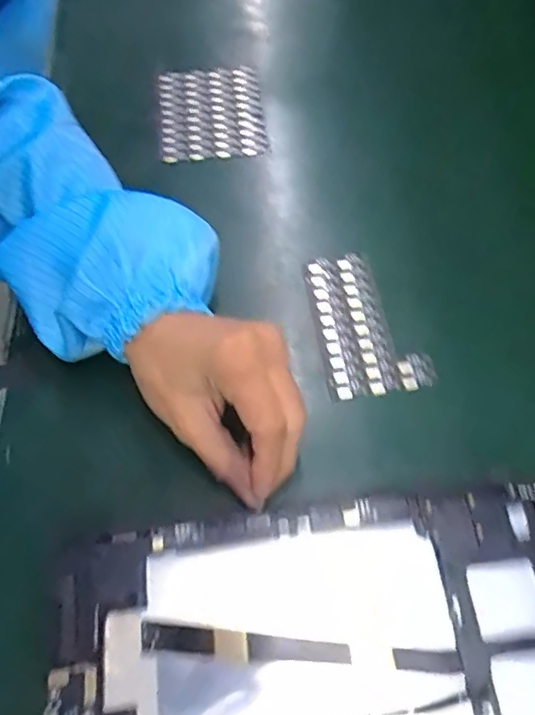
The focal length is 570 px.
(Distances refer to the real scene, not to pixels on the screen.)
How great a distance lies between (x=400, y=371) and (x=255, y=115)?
0.245 m

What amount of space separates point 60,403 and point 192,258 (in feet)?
0.386

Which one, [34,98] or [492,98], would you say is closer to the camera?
[34,98]

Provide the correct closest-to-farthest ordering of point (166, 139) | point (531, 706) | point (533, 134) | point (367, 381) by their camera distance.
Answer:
point (531, 706)
point (367, 381)
point (166, 139)
point (533, 134)

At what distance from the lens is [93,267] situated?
1.019 ft

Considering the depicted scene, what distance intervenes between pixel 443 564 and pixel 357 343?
0.449 feet

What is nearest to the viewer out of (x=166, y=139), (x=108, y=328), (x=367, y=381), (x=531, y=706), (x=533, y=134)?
(x=531, y=706)

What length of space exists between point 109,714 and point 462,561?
172 millimetres

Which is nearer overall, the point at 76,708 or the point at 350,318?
the point at 76,708

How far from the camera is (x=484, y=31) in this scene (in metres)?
0.691

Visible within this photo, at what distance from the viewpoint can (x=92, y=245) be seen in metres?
0.313

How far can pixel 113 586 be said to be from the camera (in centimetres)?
26.7

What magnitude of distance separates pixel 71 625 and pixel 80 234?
20.1 centimetres

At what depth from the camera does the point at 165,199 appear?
13.22 inches

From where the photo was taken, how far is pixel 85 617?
0.262 metres

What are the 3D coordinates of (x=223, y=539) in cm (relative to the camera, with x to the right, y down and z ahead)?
(-2.2, 8.9, 27.8)

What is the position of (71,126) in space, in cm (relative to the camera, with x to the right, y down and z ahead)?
(-12.6, -14.8, 36.2)

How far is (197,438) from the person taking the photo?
0.939ft

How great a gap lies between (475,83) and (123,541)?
753 millimetres

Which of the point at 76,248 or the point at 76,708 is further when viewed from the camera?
the point at 76,248

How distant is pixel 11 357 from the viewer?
0.352 m

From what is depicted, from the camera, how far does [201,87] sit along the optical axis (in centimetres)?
46.1

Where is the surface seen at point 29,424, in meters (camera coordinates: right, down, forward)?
(-0.142, 0.040, 0.338)
